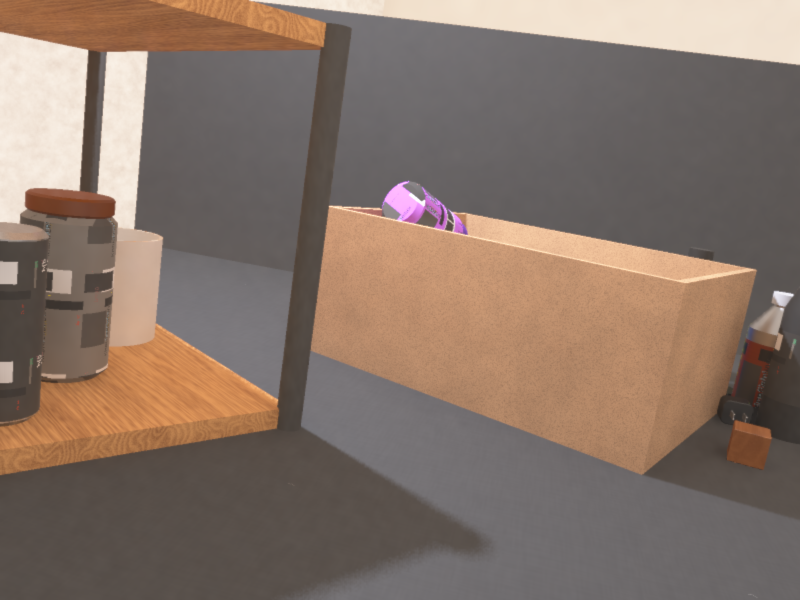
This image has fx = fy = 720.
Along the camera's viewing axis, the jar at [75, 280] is 57 centimeters out.
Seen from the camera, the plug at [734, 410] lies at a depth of 80 centimeters.
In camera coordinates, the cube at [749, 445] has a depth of 68 centimeters.
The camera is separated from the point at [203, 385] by 63 centimeters.
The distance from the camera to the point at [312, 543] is 44 centimeters.
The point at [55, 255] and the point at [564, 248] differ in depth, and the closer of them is the point at [55, 255].
